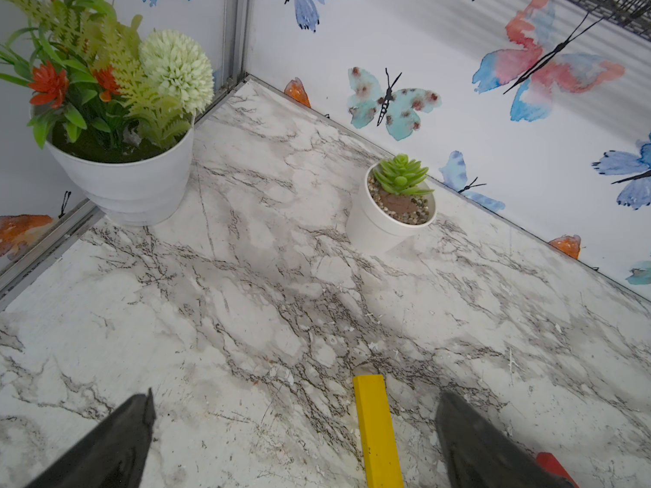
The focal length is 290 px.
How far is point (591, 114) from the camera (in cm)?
38.5
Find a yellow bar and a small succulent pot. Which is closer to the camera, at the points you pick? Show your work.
Yellow bar: at (384, 475), depth ≈ 26.5 cm
Small succulent pot: at (375, 230), depth ≈ 34.2 cm
Comparison: 26.5 < 34.2
Closer to the camera: yellow bar
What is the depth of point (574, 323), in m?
0.424
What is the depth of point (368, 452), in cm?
27.2
